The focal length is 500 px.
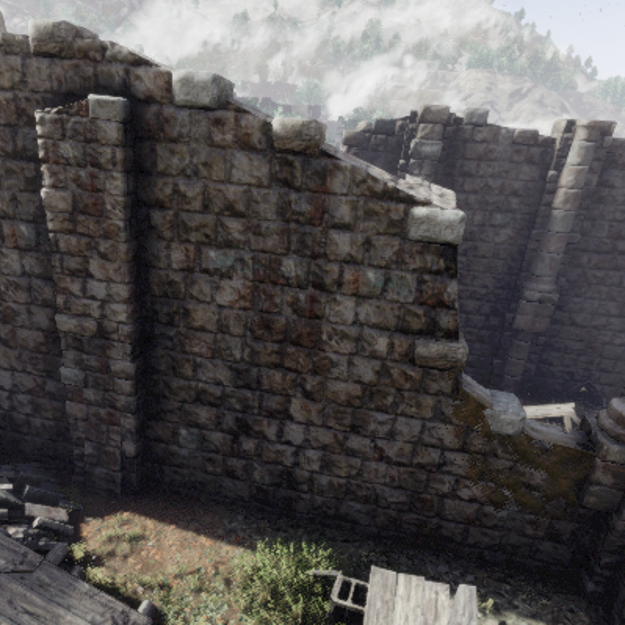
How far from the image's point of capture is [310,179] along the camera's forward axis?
285 inches

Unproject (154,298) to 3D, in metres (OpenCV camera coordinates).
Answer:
(-2.61, -0.21, 8.23)

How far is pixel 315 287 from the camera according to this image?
25.3 ft

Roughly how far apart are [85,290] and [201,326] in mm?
1897

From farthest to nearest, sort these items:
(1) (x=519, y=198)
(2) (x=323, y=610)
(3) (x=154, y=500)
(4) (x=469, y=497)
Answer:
(1) (x=519, y=198), (3) (x=154, y=500), (4) (x=469, y=497), (2) (x=323, y=610)

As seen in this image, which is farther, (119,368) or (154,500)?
(154,500)

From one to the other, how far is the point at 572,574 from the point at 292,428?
5.47m

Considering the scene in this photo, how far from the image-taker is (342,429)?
8.38 metres

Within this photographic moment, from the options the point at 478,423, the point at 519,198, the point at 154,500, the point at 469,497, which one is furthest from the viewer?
the point at 519,198

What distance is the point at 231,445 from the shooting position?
887cm

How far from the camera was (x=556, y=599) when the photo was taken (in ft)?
26.5

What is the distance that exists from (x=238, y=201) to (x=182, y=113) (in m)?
1.40

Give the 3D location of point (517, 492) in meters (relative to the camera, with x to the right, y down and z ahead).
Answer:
(3.37, 2.98, 8.12)

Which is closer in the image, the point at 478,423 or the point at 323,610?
the point at 323,610

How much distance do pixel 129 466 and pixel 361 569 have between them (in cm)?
454

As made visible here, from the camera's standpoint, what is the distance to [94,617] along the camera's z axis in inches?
239

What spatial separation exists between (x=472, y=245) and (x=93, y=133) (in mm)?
12166

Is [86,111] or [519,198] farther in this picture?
[519,198]

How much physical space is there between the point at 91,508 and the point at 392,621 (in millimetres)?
5601

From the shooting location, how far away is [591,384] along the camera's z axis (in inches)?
661

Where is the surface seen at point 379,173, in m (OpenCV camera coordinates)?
(0.95, -1.97, 7.40)

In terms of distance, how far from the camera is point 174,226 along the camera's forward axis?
307 inches

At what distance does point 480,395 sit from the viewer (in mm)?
7809
